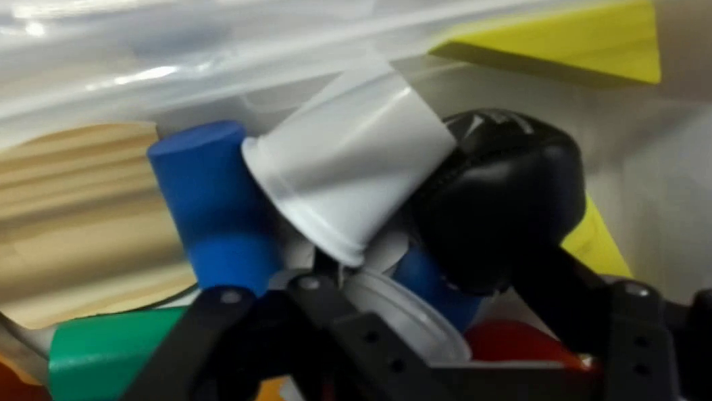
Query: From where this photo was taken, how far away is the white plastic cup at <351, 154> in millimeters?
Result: 132 millimeters.
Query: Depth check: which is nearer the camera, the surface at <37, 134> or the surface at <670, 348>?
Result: The surface at <670, 348> is in front.
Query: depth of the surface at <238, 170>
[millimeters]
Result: Roughly 144 millimeters from the viewpoint.
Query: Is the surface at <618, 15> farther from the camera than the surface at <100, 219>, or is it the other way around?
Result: The surface at <100, 219> is the farther one.
